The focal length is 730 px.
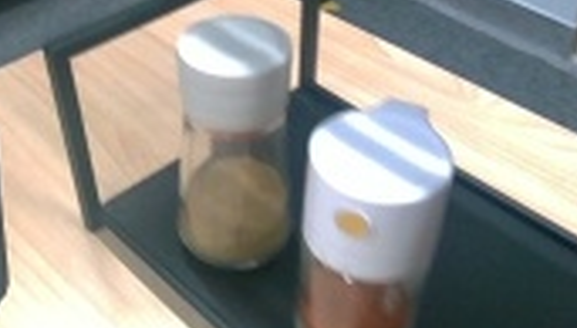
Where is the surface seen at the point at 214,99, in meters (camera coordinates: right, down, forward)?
(-0.037, -0.031, 0.355)

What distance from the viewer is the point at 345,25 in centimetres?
66.1

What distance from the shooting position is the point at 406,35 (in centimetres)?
188.4

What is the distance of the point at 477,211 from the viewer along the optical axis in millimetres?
472

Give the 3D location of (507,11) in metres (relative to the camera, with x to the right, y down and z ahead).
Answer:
(0.552, -0.386, 1.876)

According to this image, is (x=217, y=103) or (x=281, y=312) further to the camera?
(x=281, y=312)

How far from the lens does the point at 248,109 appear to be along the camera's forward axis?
36.4cm

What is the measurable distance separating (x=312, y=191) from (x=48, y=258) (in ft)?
0.723

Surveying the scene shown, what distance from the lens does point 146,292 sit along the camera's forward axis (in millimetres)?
436

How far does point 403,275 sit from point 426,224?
0.030 m

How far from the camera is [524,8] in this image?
72.71 inches

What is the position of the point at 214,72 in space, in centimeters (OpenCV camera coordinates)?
(-3.5, -4.3, 34.3)

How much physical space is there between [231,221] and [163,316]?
0.068 metres

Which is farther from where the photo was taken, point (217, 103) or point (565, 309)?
point (565, 309)

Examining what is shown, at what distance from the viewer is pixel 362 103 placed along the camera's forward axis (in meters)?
0.574

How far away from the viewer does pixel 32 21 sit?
181.5 centimetres

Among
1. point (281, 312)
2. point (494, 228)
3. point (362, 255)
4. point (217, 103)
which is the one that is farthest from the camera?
point (494, 228)

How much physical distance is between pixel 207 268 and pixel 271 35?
0.150 m

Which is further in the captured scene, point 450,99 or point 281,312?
point 450,99

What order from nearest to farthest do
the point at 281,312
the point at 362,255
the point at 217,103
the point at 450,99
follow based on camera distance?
the point at 362,255
the point at 217,103
the point at 281,312
the point at 450,99

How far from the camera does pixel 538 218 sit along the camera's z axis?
461 mm

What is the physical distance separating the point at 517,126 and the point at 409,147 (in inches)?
10.67

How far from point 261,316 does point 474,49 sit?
155.3 cm
